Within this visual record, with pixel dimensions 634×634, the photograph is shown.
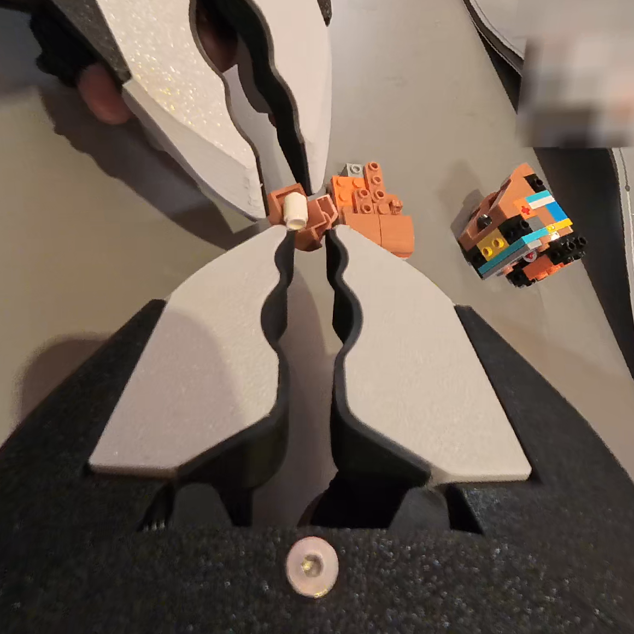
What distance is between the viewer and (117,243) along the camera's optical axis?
16.9 cm

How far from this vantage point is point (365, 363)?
0.274 ft

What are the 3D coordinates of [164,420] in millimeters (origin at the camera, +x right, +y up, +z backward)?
(-24, -15, -73)

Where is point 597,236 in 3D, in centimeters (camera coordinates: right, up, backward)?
(15.9, 4.8, -24.6)

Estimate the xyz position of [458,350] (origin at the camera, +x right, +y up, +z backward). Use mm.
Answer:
(27, -5, -87)

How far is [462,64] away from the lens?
26.9 cm

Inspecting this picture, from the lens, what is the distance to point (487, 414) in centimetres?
7.6

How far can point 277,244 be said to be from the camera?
0.373 feet

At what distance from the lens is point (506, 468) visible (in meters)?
0.069

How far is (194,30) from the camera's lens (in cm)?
11.5

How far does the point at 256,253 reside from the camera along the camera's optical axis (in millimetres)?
110

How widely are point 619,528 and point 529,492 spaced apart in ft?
0.036

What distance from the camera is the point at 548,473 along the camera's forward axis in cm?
6.8
